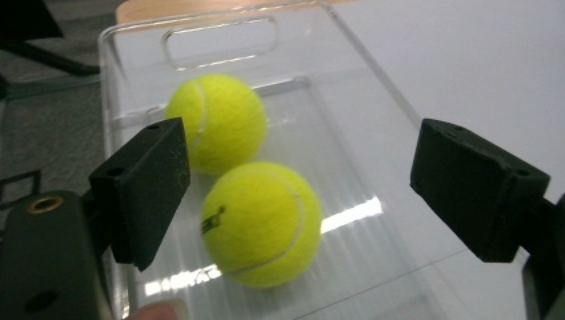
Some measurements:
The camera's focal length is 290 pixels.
Q: In the real world, how wide is the tennis ball at pixel (261, 212)? In cm, please. Tell me briefly.
A: 6.3 cm or so.
Q: Depth estimate for the tennis ball at pixel (261, 212), please. In cm, please. Tell me briefly.
A: About 14.5 cm.
